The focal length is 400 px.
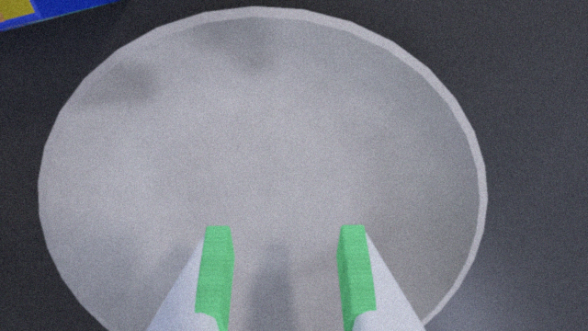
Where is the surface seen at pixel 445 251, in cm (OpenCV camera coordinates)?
(6.7, 3.8, 17.9)

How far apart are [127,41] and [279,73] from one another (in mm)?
62

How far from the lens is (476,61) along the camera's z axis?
0.554 feet

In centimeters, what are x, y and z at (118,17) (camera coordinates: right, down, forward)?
(-6.8, -5.7, 15.6)

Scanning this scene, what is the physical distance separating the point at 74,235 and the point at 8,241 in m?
0.062

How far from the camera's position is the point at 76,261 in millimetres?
169

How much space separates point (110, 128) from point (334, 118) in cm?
9.0

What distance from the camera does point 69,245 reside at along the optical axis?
0.544ft

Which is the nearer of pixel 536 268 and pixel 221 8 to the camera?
pixel 221 8

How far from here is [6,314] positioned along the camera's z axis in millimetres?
1455

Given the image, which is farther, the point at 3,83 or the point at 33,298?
the point at 33,298

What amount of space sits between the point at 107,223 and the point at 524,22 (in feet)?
0.634

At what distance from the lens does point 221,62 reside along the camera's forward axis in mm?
149

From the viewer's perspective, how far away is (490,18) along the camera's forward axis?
16.2cm

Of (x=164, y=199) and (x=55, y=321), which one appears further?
(x=55, y=321)

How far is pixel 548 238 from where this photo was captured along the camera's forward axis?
0.212m

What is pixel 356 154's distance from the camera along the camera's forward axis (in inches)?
7.16
